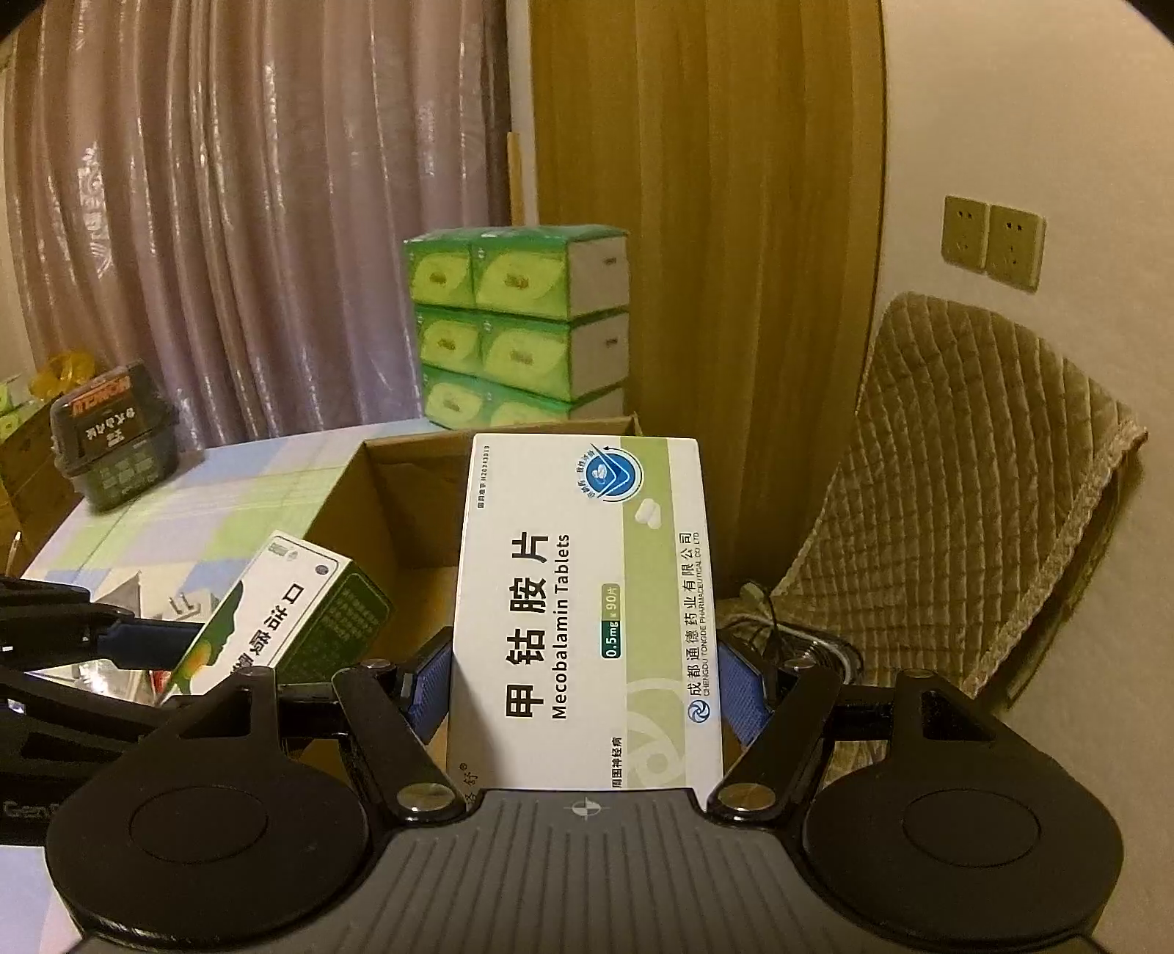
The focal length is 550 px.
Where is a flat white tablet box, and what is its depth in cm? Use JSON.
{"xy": [588, 610], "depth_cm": 13.0}
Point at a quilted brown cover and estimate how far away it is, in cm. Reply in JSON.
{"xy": [969, 470], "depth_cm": 50.0}
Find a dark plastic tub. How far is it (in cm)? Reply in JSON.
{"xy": [114, 441], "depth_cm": 53.2}
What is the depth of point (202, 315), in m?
1.226
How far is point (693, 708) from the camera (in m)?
0.120
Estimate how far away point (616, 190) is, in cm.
59.5
